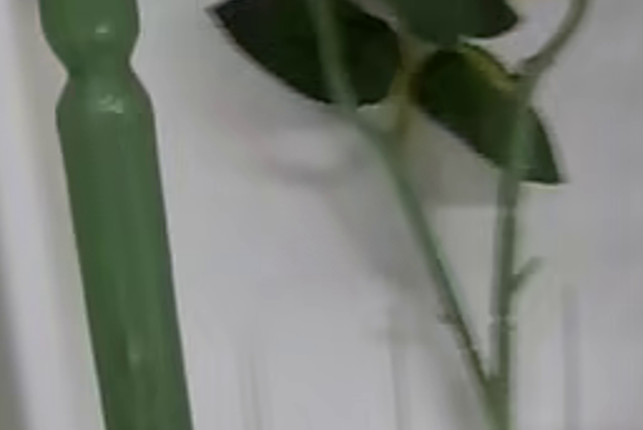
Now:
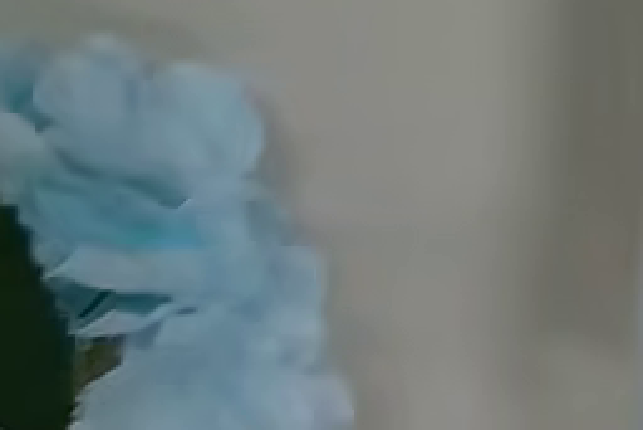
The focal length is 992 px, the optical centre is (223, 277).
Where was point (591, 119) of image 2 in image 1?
out of view
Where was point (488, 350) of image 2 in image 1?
out of view
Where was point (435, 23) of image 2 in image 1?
out of view
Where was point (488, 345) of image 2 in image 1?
out of view
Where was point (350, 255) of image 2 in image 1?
out of view
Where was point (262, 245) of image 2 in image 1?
out of view
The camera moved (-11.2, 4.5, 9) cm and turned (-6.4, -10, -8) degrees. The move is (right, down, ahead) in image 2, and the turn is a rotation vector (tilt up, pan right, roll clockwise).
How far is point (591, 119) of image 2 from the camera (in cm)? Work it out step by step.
Same point in image 1: out of view, so can't triangulate
Depth by eye ≈ 24.5 cm
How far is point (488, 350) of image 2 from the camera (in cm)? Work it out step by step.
Same point in image 1: out of view, so can't triangulate
Depth by eye ≈ 26.6 cm
